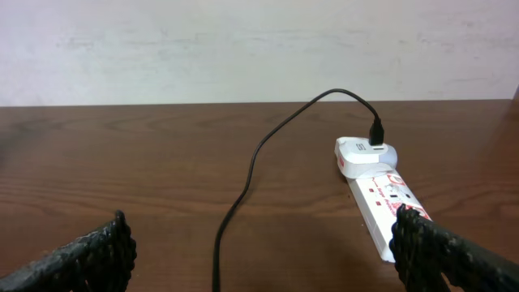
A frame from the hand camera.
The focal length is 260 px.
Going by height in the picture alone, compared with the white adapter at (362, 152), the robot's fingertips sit lower.
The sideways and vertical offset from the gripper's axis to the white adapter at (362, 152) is 5.1 inches to the right and 2.9 inches down.
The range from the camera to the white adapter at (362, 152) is 12.9 inches.
